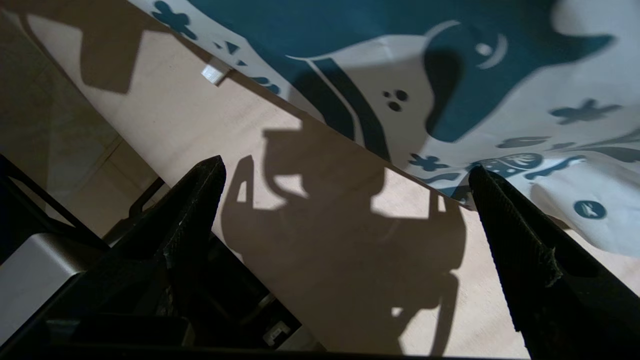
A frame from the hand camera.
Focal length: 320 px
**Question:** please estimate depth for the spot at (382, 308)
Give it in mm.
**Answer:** 181mm

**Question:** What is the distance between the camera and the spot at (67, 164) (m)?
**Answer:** 1.063m

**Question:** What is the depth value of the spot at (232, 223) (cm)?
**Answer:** 18.6cm

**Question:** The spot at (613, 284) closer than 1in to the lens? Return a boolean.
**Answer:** False

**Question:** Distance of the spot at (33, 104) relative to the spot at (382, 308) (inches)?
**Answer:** 53.8in

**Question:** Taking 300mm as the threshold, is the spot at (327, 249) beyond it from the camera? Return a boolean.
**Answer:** False

